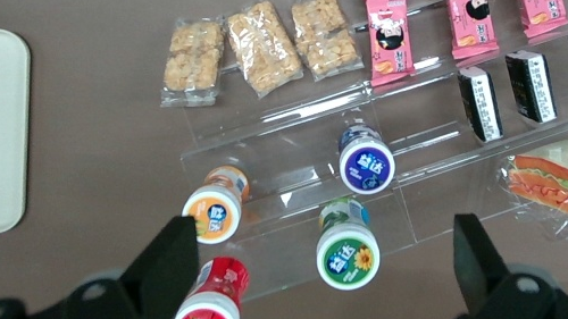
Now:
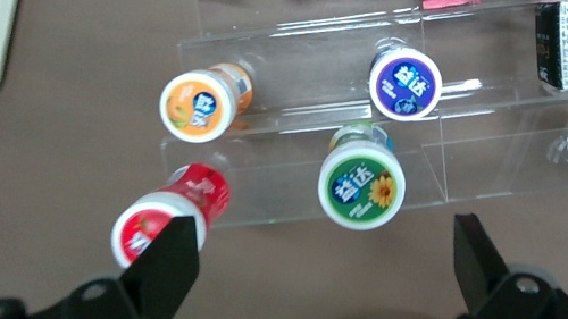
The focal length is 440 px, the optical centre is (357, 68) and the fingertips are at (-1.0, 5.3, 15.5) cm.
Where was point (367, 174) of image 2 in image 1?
[350, 250]
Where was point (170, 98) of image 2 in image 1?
[189, 214]
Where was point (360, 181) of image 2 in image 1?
[346, 255]
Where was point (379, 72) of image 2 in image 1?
[346, 161]
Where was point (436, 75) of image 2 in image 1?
[389, 156]
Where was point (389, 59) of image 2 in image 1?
[351, 151]
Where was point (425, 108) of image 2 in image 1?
[385, 181]
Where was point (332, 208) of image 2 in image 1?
[330, 278]
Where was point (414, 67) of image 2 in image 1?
[370, 153]
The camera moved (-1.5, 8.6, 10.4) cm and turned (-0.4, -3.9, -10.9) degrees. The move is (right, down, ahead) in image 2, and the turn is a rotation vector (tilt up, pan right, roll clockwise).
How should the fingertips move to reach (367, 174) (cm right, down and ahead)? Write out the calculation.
In image 1: (350, 250)
Lens distortion: small
Corrected for the turn = (350, 250) rotated by (0.4, 3.9, 10.9) degrees = (346, 244)
Shift in y = 244 − 174 = 70 px
Pixels from centre = 244 − 68 = 176 px
Depth = (focal length × move down − pixels from centre × move ahead) / shift = (440 × 8.6 − 176 × 10.4) / 70 = (3784 − 1830.4) / 70 = 1953.6 / 70 = 27.9 cm
Right of the camera = (x − centre x) × depth / focal length = (367 − 357) × 27.9 / 440 = 0.6 cm
Down from the camera = (y − centre y) × depth / focal length = (174 − 68) × 27.9 / 440 = 6.7 cm
Offset = (right, down, depth) − fingertips = (0.6, 6.7, 27.9) − (-1.0, 5.3, 15.5) = (1.6, 1.4, 12.4) cm
Between the fingers? no
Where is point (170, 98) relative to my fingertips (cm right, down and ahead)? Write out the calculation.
In image 1: (189, 214)
Lens distortion: small
Corrected for the turn = (189, 214) rotated by (0.4, 3.9, 10.9) degrees = (199, 176)
Shift in y = 176 − 98 = 78 px
Pixels from centre = 176 − 68 = 108 px
Depth = (focal length × move down − pixels from centre × move ahead) / shift = (440 × 8.6 − 108 × 10.4) / 78 = (3784 − 1123.2) / 78 = 2660.8 / 78 = 34.1 cm
Right of the camera = (x − centre x) × depth / focal length = (170 − 357) × 34.1 / 440 = -14.5 cm
Down from the camera = (y − centre y) × depth / focal length = (98 − 68) × 34.1 / 440 = 2.3 cm
Offset = (right, down, depth) − fingertips = (-14.5, 2.3, 34.1) − (-1.0, 5.3, 15.5) = (-13.5, -3.0, 18.6) cm
Between the fingers? no
